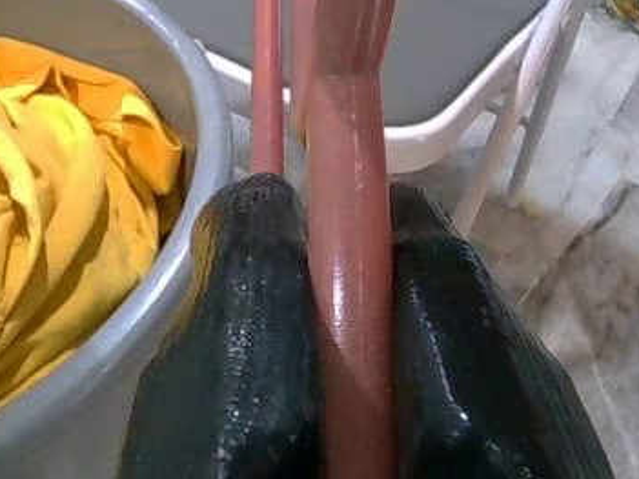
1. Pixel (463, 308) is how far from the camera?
Depth: 6.5 centimetres.
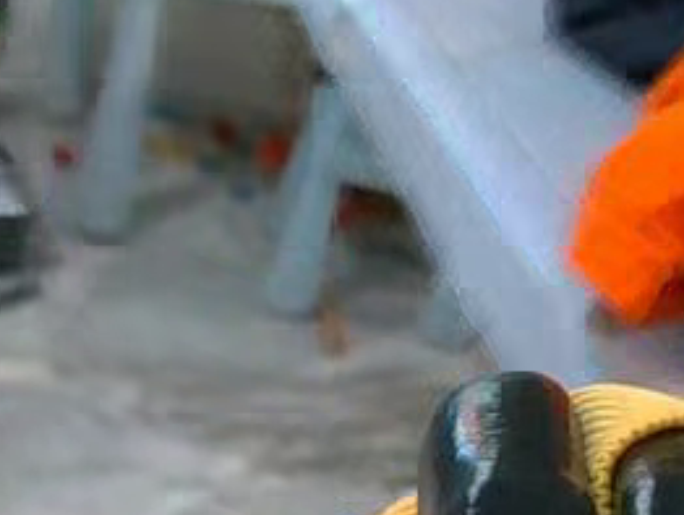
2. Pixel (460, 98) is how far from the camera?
Depth: 53.2 centimetres.
